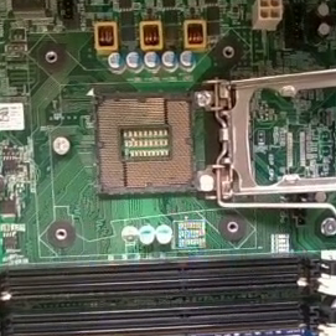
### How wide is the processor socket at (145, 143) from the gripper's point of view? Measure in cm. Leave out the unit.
4

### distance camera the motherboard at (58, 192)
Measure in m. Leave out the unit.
0.21

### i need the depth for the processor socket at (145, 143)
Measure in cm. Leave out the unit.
21

